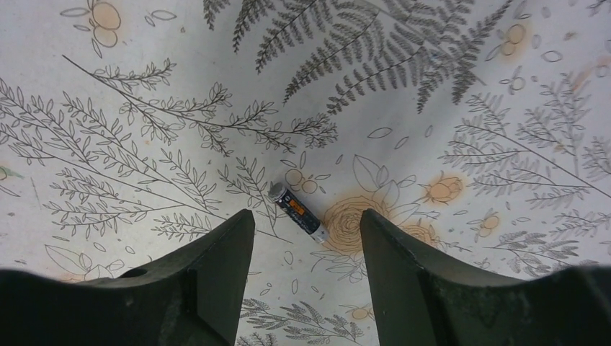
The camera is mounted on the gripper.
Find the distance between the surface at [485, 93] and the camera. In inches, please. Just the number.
6.1
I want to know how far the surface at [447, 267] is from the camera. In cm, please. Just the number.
7.7
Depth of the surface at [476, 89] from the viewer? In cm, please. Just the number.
15.3
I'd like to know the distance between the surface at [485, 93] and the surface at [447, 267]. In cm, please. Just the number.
11.4
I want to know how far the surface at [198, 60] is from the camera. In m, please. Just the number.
0.133
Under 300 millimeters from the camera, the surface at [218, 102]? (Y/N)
Y.
